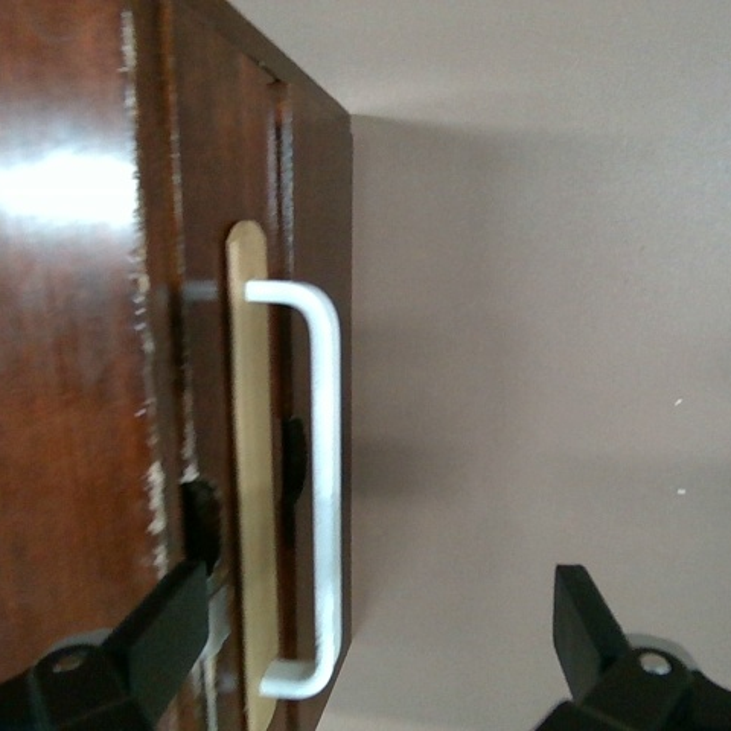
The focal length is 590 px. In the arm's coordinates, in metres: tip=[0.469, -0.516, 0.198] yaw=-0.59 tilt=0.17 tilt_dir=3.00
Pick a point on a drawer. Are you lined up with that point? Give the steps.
Drawer: at (316, 183)
Spot straight below the gripper: (451, 419)
Gap right in the image ~ -0.055 m
Gap up in the image ~ 0.132 m
Image right, in the arm's axes = (cos(yaw), sin(yaw)) = (cos(-0.59), sin(-0.59)) = (0.831, -0.556)
Image up, in the arm's axes = (-sin(yaw), cos(yaw)) = (0.556, 0.831)
Move = gap right * image right + gap up * image up = -0.055 * (0.831, -0.556) + 0.132 * (0.556, 0.831) = (0.028, 0.140) m
Goal = tip + move = (0.469, -0.516) + (0.028, 0.140) = (0.497, -0.376) m
Length of the move = sqrt(0.028**2 + 0.140**2) = 0.143 m
Lined up (within 0.02 m)? 0.143 >= 0.02, so no
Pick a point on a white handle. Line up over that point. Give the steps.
White handle: at (323, 456)
Spot straight below the gripper: (451, 419)
Gap right in the image ~ -0.031 m
Gap up in the image ~ 0.024 m, after correcting for the viewing angle (in raw pixels, the point is below the landing spot)
Image right, in the arm's axes = (cos(yaw), sin(yaw)) = (cos(-0.59), sin(-0.59)) = (0.831, -0.556)
Image up, in the arm's axes = (-sin(yaw), cos(yaw)) = (0.556, 0.831)
Move = gap right * image right + gap up * image up = -0.031 * (0.831, -0.556) + 0.024 * (0.556, 0.831) = (-0.012, 0.037) m
Goal = tip + move = (0.469, -0.516) + (-0.012, 0.037) = (0.457, -0.479) m
Length of the move = sqrt((-0.012)**2 + 0.037**2) = 0.039 m
Lined up before moving (within 0.02 m)? 0.039 >= 0.02, so no
